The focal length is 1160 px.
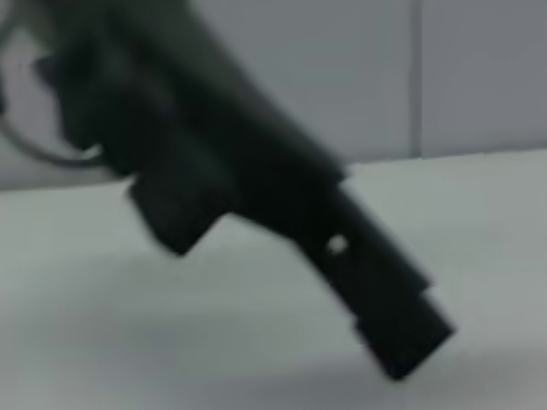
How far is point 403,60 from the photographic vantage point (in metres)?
0.80

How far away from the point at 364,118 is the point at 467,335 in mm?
277

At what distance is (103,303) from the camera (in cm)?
60.6

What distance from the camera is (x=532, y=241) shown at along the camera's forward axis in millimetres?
675

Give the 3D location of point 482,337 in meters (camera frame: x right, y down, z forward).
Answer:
(0.099, 0.064, 0.566)

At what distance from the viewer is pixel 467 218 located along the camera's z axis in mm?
710

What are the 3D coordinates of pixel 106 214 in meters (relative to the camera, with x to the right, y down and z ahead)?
(-0.105, 0.006, 0.727)

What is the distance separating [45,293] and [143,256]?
70 millimetres

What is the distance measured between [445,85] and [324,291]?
253 mm

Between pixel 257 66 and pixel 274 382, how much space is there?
1.030 ft

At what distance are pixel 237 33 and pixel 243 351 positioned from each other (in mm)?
288

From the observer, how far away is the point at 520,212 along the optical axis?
71.7cm

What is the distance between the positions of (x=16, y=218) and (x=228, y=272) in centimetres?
15.9

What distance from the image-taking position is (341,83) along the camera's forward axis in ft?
2.63

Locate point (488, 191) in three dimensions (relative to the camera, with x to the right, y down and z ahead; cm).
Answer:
(13.5, -0.8, 75.1)

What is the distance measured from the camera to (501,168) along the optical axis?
31.28 inches

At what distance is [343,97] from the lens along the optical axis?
80.5cm

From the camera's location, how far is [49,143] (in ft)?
2.53
